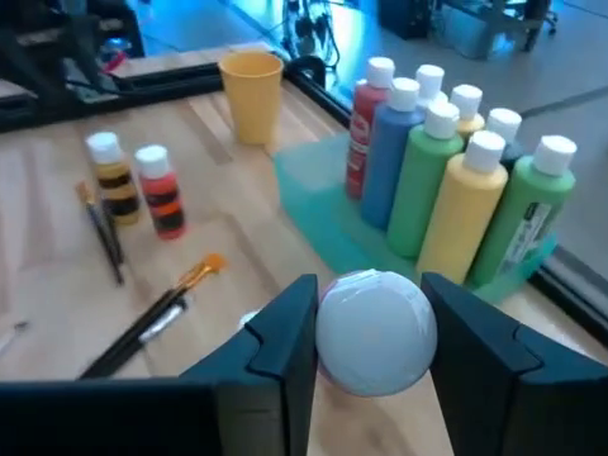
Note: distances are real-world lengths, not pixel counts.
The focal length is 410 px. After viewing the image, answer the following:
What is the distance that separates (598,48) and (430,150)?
411.3 cm

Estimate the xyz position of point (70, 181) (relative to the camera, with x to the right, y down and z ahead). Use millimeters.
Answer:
(-279, -56, 512)

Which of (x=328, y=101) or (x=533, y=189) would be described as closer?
(x=533, y=189)

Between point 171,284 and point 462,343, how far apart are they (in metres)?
0.361

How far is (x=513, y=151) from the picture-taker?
337 millimetres

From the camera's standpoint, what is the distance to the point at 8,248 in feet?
1.412

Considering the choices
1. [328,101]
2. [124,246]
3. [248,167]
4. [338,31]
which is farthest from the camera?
[338,31]

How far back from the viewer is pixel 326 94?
66.9 centimetres

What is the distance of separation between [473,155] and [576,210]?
6.224ft

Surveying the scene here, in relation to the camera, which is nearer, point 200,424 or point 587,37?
point 200,424

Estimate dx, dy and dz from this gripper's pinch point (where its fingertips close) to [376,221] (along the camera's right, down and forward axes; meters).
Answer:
(0.063, -0.025, 0.348)

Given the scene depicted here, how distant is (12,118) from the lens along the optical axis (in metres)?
0.577

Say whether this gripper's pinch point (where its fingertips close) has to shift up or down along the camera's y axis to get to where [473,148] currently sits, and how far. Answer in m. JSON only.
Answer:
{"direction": "up", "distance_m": 0.079}

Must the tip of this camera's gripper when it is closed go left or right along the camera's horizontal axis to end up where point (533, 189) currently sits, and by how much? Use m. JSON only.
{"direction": "right", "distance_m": 0.165}

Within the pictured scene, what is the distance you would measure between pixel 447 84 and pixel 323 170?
8.163 feet

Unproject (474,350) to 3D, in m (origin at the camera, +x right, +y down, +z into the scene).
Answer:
(0.031, 0.022, 0.071)

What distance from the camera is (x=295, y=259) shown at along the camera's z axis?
428 mm

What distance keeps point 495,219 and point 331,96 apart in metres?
0.386

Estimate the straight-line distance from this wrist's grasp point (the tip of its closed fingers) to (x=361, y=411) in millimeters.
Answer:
233

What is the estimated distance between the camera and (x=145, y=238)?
445mm

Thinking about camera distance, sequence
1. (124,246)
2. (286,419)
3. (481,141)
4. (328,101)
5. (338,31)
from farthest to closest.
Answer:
1. (338,31)
2. (328,101)
3. (124,246)
4. (481,141)
5. (286,419)

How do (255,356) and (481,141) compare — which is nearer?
(255,356)

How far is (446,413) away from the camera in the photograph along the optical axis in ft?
0.284

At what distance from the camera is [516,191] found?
1.072 ft

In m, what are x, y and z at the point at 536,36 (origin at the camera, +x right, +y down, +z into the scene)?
(1.890, -1.561, 3.142)

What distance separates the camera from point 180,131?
0.600 m

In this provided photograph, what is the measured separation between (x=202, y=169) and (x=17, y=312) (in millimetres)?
251
